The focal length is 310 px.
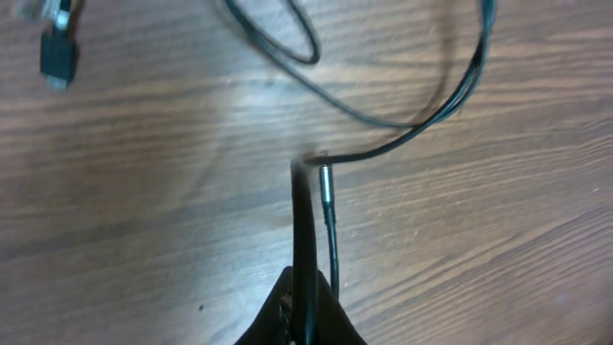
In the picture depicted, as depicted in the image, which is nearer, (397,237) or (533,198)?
(397,237)

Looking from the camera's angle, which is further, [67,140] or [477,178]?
[477,178]

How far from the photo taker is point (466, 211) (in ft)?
0.83

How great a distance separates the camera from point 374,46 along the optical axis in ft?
0.64

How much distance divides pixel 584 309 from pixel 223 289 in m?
0.39

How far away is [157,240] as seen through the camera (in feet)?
0.62

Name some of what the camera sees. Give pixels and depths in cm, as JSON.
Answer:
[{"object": "silver plug", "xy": [326, 180], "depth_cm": 20.7}, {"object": "dark connector", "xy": [57, 58], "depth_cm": 15.0}]

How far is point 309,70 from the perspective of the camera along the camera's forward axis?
187mm

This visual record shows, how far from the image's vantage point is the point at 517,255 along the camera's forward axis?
28.4 centimetres

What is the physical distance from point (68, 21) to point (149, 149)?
0.229 feet

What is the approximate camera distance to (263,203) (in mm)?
201

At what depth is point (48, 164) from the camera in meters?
0.16

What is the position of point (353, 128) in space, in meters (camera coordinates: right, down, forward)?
(0.030, -0.029, 0.205)

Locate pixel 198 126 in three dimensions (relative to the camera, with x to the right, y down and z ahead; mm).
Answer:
(-62, -26, 178)

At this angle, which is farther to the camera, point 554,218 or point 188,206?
point 554,218

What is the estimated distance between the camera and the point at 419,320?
270 mm

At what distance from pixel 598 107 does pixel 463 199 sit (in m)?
0.15

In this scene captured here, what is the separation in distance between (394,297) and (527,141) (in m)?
0.17
